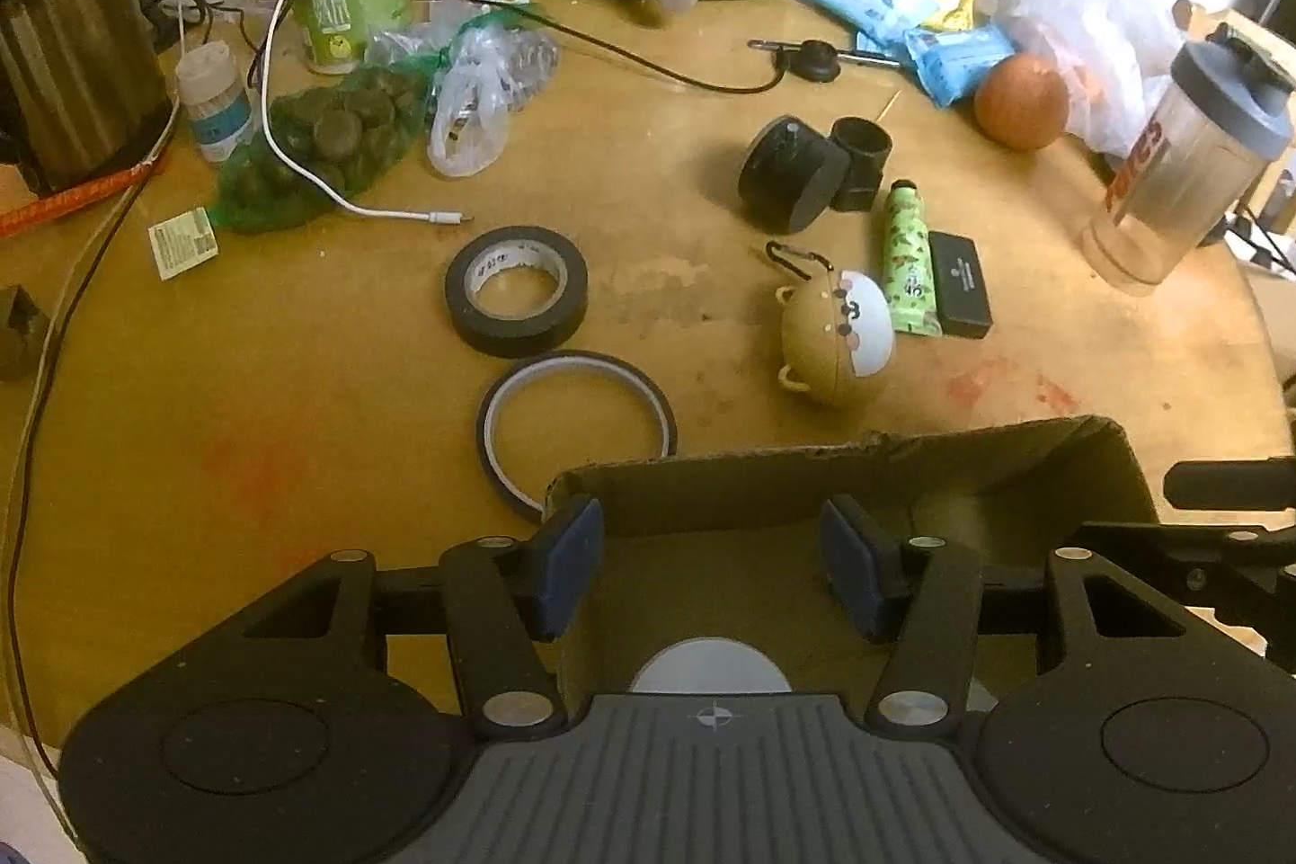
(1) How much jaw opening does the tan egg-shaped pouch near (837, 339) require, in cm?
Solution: My estimate is 4.9cm.
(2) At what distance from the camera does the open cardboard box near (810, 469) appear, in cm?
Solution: Approximately 22.5cm.
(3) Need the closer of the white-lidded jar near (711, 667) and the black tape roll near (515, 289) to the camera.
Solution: Closer: the white-lidded jar
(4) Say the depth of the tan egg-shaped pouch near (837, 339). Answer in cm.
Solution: Roughly 27.5cm.
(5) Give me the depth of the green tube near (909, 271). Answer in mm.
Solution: 332mm from the camera.
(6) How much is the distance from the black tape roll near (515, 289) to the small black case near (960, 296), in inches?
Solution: That's roughly 8.9in.
